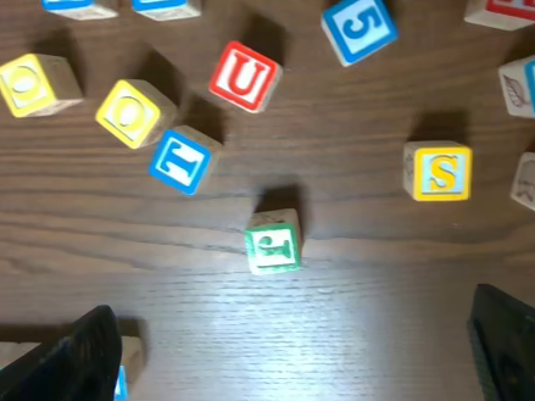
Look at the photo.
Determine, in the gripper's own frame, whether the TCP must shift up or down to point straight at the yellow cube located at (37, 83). up
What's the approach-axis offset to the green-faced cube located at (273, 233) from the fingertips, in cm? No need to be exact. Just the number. 13
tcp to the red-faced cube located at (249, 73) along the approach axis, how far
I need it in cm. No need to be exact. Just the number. 15
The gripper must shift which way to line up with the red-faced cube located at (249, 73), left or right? left
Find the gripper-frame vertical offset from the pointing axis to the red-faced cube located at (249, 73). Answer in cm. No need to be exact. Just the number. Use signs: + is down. -4
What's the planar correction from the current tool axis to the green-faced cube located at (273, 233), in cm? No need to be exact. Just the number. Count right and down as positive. -1, 5
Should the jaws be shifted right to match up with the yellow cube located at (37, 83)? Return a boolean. false
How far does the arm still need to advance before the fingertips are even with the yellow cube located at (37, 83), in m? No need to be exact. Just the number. 0.16
